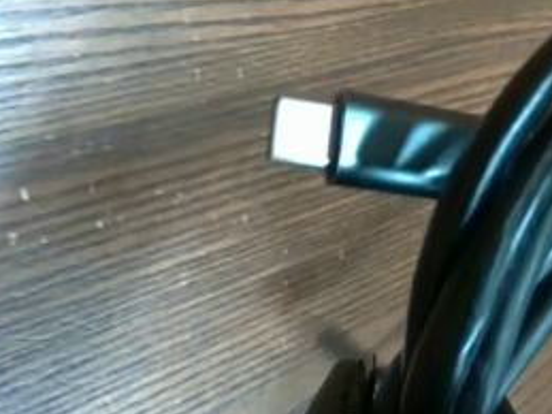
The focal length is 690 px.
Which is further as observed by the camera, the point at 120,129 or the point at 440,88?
the point at 440,88

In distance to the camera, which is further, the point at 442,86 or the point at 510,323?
the point at 442,86

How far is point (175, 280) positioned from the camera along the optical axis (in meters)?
0.21

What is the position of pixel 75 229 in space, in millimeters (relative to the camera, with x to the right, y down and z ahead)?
(-49, 5, 192)

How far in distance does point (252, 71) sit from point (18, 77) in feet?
0.20

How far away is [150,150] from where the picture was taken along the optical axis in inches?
7.79

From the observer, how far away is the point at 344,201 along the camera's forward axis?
232 millimetres

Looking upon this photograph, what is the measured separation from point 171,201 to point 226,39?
48 mm

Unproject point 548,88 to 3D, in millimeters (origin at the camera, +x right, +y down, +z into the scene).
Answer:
(33, -15, 80)

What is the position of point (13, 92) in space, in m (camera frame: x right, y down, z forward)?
(-0.061, -0.028, 0.180)

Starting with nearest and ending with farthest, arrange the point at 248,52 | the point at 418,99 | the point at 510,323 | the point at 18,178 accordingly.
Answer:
1. the point at 510,323
2. the point at 18,178
3. the point at 248,52
4. the point at 418,99

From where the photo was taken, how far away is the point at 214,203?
209 millimetres

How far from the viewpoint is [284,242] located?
0.22 m

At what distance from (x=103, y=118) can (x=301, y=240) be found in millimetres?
71

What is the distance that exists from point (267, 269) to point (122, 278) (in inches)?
1.71

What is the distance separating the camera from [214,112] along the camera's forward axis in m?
0.20

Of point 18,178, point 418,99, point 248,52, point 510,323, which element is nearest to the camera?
point 510,323

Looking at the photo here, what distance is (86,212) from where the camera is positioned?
0.19 m

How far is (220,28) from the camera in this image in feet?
0.66

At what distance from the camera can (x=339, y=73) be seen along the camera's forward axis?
22.3 cm

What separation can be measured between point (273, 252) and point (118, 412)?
0.06 metres

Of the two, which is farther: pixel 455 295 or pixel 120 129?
pixel 120 129

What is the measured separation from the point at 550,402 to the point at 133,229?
8.34 inches
